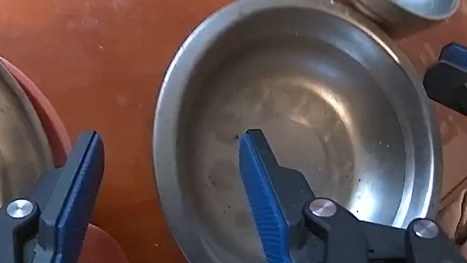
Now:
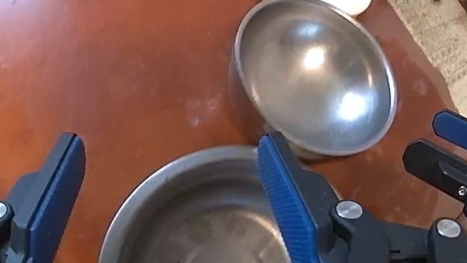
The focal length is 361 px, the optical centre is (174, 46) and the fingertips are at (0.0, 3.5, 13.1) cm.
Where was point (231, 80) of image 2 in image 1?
out of view
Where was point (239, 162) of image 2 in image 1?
[306, 13]
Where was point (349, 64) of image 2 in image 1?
out of view
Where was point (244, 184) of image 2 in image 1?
[308, 42]
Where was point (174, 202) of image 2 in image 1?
[230, 62]
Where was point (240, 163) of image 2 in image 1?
[307, 14]
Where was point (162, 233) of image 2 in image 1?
[219, 98]
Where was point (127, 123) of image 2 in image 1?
out of view
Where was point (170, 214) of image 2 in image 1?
[226, 76]
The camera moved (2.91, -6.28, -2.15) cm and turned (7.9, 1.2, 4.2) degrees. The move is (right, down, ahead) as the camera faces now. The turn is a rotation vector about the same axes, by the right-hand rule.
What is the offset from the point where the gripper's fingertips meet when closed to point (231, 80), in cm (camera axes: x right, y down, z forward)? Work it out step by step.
Match in image 1: out of view, so can't triangulate
Depth ≈ 21.4 cm
Right of the camera = (x - centre x) × depth / focal length = (231 - 174) × 21.4 / 361 = 3.4 cm
Down from the camera = (y - centre y) × depth / focal length = (80 - 46) × 21.4 / 361 = 2.0 cm
From the fingertips = (right, down, depth) - fingertips = (3.4, 2.0, 21.4) - (0.0, 3.5, 13.1) = (3.4, -1.5, 8.3) cm
Would closing now pinch that exact spot? no
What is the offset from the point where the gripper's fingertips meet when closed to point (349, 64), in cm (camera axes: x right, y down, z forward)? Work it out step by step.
Match in image 1: out of view, so can't triangulate
Depth ≈ 23.5 cm
Right of the camera ≈ 12.5 cm
Down from the camera ≈ 1.3 cm
From the fingertips = (right, down, depth) - fingertips = (12.5, 1.3, 23.5) - (0.0, 3.5, 13.1) = (12.5, -2.2, 10.4) cm
Would closing now pinch that exact spot? no
